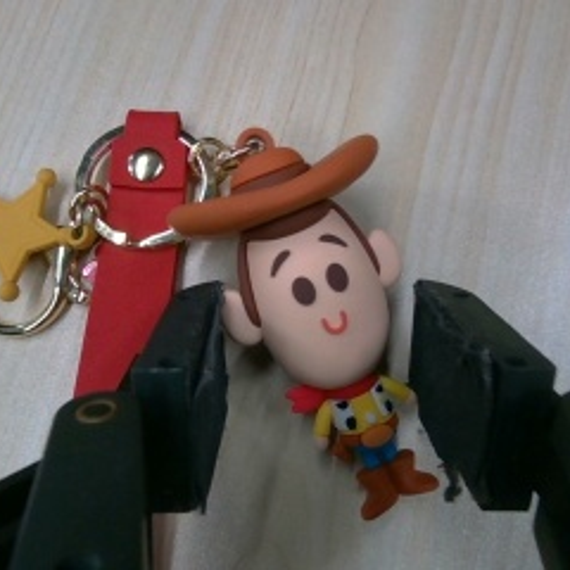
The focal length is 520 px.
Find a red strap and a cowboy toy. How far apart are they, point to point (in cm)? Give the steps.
Red strap: at (136, 271), depth ~ 10.8 cm
Cowboy toy: at (307, 307), depth ~ 9.0 cm
Offset across the image ~ 3.5 cm
Depth offset = 10.8 - 9.0 = 1.8 cm
Distance = sqrt(offset across the image**2 + depth offset**2) = sqrt(3.5**2 + 1.8**2) = 3.9 cm
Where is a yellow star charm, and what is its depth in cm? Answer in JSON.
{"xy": [17, 233], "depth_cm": 10.9}
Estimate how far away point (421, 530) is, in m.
0.104
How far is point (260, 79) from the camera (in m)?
0.122
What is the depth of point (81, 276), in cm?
10.9
